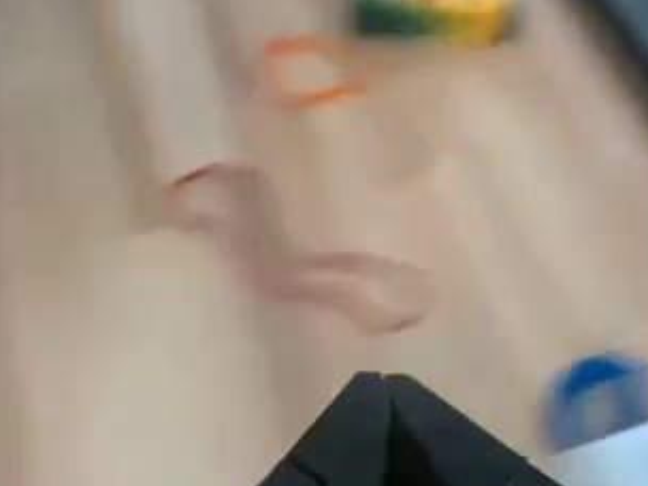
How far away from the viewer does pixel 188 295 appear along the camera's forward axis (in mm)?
340

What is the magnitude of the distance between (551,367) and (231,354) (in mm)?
154

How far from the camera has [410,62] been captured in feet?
1.434

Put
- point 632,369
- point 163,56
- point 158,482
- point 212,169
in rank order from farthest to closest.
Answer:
point 163,56 → point 212,169 → point 632,369 → point 158,482

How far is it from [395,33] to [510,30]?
7.9 cm

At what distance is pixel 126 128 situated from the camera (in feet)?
1.297

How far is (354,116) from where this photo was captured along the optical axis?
410 millimetres

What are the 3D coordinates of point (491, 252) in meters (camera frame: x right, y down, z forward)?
(0.088, 0.005, 0.364)

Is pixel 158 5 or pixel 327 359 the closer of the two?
pixel 327 359

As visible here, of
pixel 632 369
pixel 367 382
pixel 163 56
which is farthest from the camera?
pixel 163 56

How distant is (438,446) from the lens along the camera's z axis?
0.077m

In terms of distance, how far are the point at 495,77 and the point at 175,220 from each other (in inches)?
8.58

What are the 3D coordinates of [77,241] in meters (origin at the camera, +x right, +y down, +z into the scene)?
(-0.126, 0.000, 0.353)

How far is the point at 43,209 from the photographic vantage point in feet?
1.190

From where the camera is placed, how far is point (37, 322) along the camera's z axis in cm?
32.7

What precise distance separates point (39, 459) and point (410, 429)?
0.260m

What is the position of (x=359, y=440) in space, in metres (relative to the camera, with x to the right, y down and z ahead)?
(0.004, 0.023, 0.078)

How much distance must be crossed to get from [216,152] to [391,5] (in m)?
0.144

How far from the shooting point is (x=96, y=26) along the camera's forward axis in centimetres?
43.8

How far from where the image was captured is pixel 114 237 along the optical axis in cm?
35.6

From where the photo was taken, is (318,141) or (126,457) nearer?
(126,457)

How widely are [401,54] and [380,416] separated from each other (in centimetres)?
38.4
